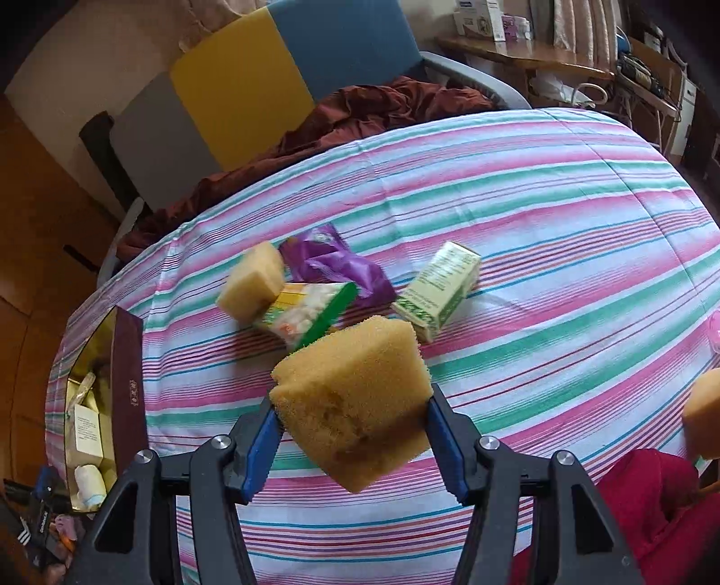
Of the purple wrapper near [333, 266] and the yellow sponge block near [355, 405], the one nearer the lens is the yellow sponge block.
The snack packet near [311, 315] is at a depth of 172mm.
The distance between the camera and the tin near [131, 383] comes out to 252mm.
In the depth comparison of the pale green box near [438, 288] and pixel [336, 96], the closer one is the pale green box near [438, 288].
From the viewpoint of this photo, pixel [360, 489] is 110mm away.
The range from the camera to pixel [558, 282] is 184mm.
